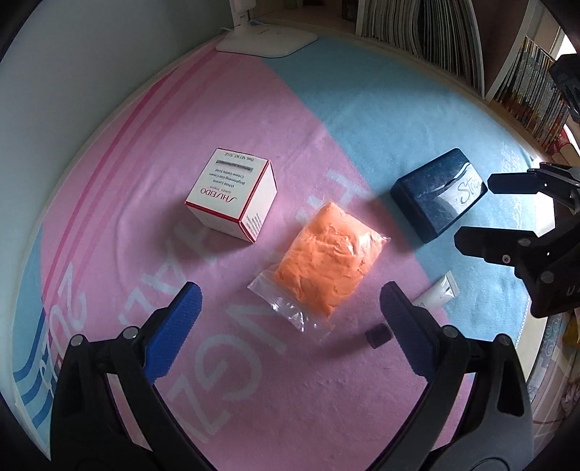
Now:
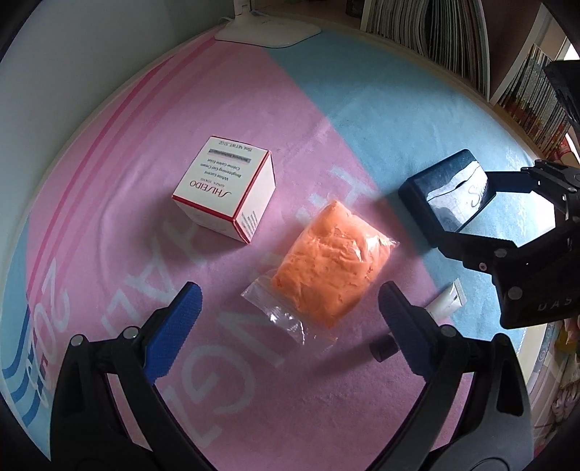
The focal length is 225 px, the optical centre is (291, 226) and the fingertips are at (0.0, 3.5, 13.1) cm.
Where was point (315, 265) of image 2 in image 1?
[312, 259]
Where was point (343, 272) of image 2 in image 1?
[337, 266]
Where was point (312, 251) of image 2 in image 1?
[309, 247]
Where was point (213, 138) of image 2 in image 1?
[219, 150]
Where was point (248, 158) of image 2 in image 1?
[250, 167]
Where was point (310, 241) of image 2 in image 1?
[307, 238]
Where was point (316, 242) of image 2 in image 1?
[312, 239]
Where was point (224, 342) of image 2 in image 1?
[232, 332]
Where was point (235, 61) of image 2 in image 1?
[236, 73]
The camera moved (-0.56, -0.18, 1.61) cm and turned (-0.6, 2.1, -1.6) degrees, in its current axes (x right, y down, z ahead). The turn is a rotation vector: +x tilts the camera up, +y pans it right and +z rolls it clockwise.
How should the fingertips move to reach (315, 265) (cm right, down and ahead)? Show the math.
Match in image 1: (312, 259)
Lens distortion: small
With the camera's turn undone = (312, 259) rotated by (0.6, -2.1, 1.6) degrees = (303, 257)
Disparity in x = 303 - 315 = -12 px
Pixels from centre = 303 - 291 = 12 px
Depth = (focal length * move right - pixels from centre * move ahead) / disparity = (225 * (-0.56) - 12 * 1.61) / (-12) = (-126 - 19.32) / (-12) = -145.32 / (-12) = 12.1 cm
Right of the camera = (x - centre x) * depth / focal length = (315 - 291) * 12.1 / 225 = 1.3 cm
Down from the camera = (y - centre y) * depth / focal length = (265 - 226) * 12.1 / 225 = 2.1 cm
From the fingertips = (right, down, depth) - fingertips = (1.3, 2.1, 12.1) - (0.0, 3.5, 13.1) = (1.3, -1.4, -1.0) cm
Between the fingers? maybe
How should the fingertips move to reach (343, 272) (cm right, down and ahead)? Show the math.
Match in image 1: (337, 266)
Lens distortion: small
With the camera's turn undone = (337, 266) rotated by (0.6, -2.1, 1.6) degrees = (327, 264)
Disparity in x = 327 - 343 = -16 px
Pixels from centre = 327 - 291 = 36 px
Depth = (focal length * move right - pixels from centre * move ahead) / disparity = (225 * (-0.56) - 36 * 1.61) / (-16) = (-126 - 57.96) / (-16) = -183.96 / (-16) = 11.5 cm
Right of the camera ~ 2.8 cm
Down from the camera ~ 2.5 cm
From the fingertips = (right, down, depth) - fingertips = (2.8, 2.5, 11.5) - (0.0, 3.5, 13.1) = (2.8, -1.0, -1.6) cm
Between the fingers? maybe
